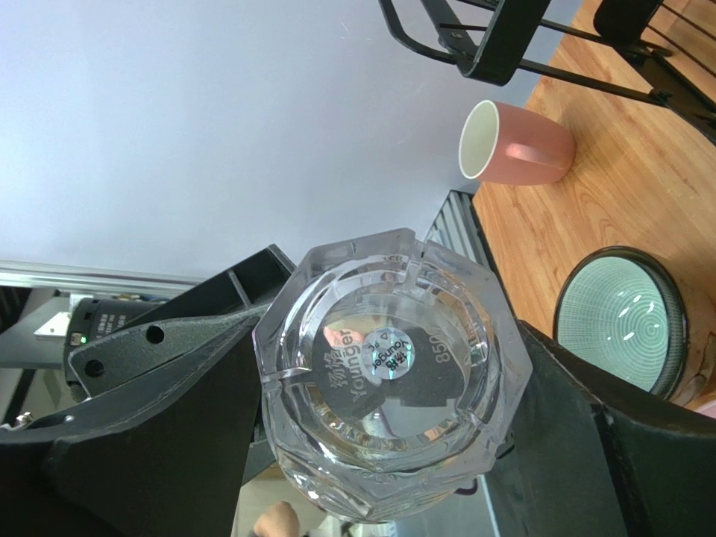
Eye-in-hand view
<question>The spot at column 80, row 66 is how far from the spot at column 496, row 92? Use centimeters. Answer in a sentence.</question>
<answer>Measured point to point, the spot at column 496, row 92 and the spot at column 80, row 66 are 53.3cm apart.</answer>
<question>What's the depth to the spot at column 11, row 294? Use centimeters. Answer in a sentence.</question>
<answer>From the viewpoint of this photo, the spot at column 11, row 294 is 330.2cm away.</answer>
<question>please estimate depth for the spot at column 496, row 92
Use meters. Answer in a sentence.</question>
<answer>The spot at column 496, row 92 is at a depth of 0.662m.</answer>
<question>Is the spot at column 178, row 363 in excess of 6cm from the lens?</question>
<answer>yes</answer>
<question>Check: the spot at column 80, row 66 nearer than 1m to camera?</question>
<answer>yes</answer>
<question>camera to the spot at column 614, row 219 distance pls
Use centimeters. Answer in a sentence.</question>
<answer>Along the camera's viewing axis, the spot at column 614, row 219 is 43.7cm out.</answer>
